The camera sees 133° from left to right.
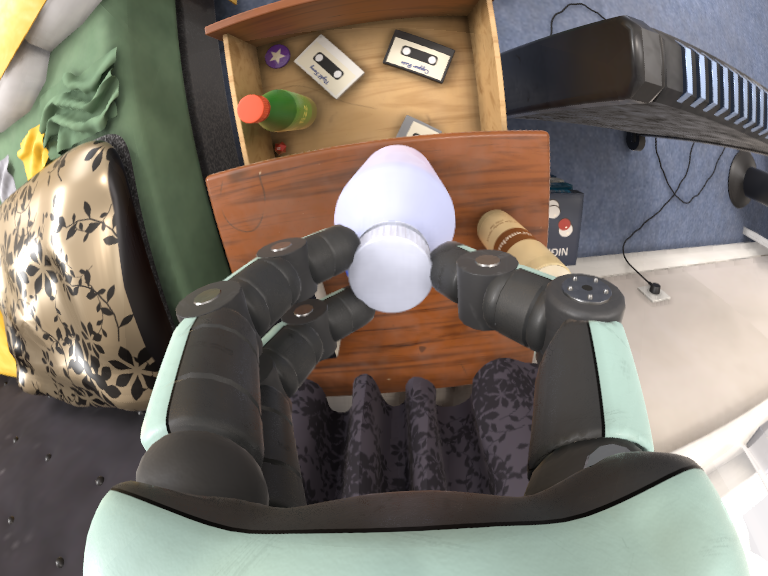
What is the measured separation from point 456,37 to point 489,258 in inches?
19.36

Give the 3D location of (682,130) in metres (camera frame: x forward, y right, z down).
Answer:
(0.411, 0.590, -0.311)

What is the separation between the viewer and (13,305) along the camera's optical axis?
35.1cm

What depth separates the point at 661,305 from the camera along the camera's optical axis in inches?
28.34

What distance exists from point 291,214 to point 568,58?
17.01 inches

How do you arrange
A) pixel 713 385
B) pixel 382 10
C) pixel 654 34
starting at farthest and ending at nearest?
pixel 713 385
pixel 382 10
pixel 654 34

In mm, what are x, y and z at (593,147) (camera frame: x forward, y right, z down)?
(825, 653, -438)

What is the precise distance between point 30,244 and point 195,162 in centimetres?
37.7

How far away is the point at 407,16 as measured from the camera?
39.5cm

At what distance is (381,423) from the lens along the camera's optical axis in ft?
1.522

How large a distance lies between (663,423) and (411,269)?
24.93 inches

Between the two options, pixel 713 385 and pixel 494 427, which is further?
pixel 713 385

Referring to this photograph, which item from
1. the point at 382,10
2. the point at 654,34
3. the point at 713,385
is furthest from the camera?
the point at 713,385

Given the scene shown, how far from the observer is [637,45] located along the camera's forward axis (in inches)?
7.75

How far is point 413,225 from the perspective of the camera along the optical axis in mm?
162

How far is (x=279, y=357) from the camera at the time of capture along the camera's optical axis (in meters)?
0.116

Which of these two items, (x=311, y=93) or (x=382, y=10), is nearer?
(x=382, y=10)

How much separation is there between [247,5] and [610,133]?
116.2 cm

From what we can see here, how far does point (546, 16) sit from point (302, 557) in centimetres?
112.4

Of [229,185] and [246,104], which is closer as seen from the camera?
[246,104]

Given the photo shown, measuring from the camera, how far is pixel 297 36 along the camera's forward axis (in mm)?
416

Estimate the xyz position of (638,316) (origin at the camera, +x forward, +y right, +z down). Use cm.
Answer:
(70.4, 68.2, 7.6)

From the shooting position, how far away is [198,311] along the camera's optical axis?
0.085m
